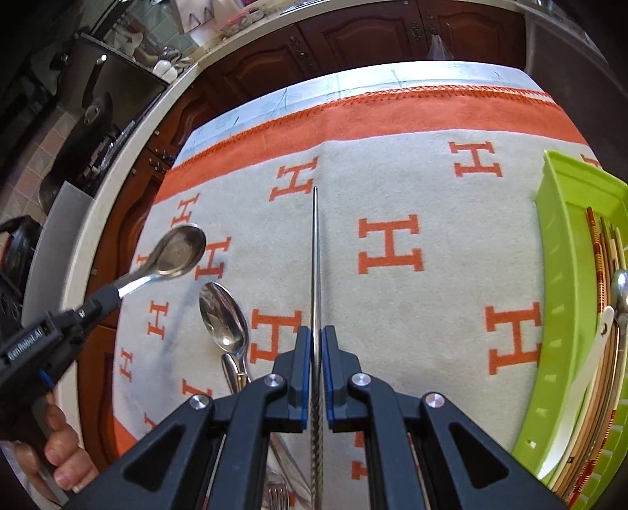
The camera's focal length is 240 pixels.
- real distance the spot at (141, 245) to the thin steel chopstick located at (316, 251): 13.1 in
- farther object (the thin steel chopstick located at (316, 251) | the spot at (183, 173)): The spot at (183, 173)
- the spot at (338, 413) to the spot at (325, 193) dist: 6.9 in
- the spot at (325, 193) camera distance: 8.0 in
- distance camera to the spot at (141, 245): 12.6 in
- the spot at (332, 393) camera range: 2.9 in
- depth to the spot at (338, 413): 2.7 in
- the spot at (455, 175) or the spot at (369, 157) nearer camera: The spot at (455, 175)
